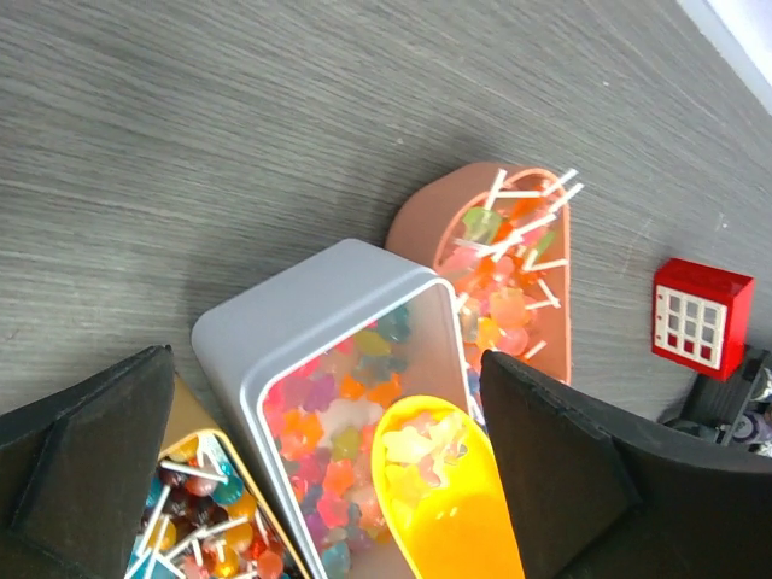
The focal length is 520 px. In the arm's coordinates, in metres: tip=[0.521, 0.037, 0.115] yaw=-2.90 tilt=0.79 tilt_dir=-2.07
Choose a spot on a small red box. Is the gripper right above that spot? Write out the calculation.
Small red box: at (701, 294)
Where the gripper would land: (204, 278)
Error right in the image ≈ 0.409 m
Error up in the image ≈ -0.072 m
Image right, in the arm's axes = (cos(yaw), sin(yaw)) = (cos(-2.90), sin(-2.90)) = (-0.971, -0.239)
Image up, in the arm's axes = (-sin(yaw), cos(yaw)) = (0.239, -0.971)
Move = error right × image right + error up × image up = 0.409 × (-0.971, -0.239) + (-0.072) × (0.239, -0.971) = (-0.414, -0.028) m
Goal = tip + move = (0.521, 0.037) + (-0.414, -0.028) = (0.107, 0.009) m
Distance to move = √((-0.414)² + (-0.028)²) = 0.415 m
Lined up (within 0.02 m)? 0.415 ≥ 0.02, so no
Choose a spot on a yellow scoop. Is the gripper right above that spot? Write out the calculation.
Yellow scoop: at (449, 524)
Where the gripper would land: (204, 278)
Error right in the image ≈ 0.073 m
Error up in the image ≈ -0.105 m
Image right, in the arm's axes = (cos(yaw), sin(yaw)) = (cos(-2.90), sin(-2.90)) = (-0.971, -0.239)
Image up, in the arm's axes = (-sin(yaw), cos(yaw)) = (0.239, -0.971)
Move = error right × image right + error up × image up = 0.073 × (-0.971, -0.239) + (-0.105) × (0.239, -0.971) = (-0.096, 0.085) m
Goal = tip + move = (0.521, 0.037) + (-0.096, 0.085) = (0.425, 0.122) m
Distance to move = √((-0.096)² + 0.085²) = 0.128 m
Lined up (within 0.02 m)? 0.128 ≥ 0.02, so no
